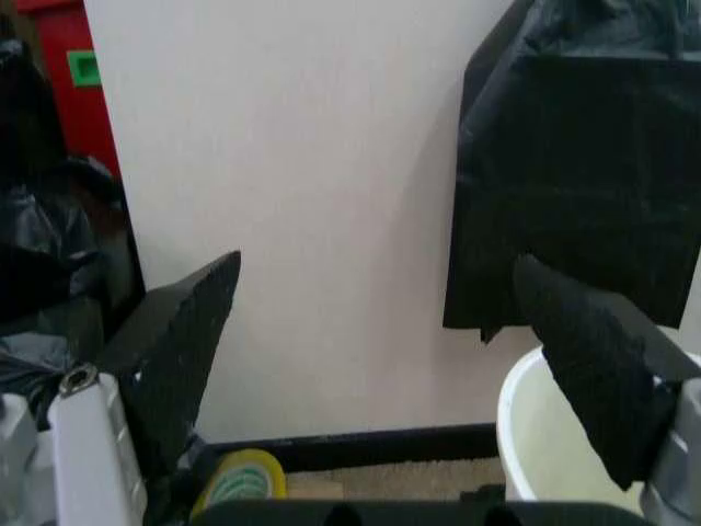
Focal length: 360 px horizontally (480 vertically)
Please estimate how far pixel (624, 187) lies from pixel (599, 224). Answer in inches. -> 1.5 inches
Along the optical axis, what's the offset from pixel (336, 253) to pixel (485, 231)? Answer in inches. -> -3.6 inches
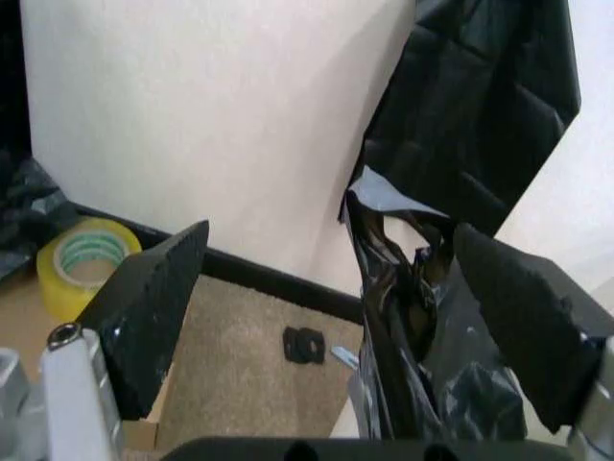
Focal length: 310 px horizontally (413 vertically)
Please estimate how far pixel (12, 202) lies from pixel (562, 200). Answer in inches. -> 36.7 inches
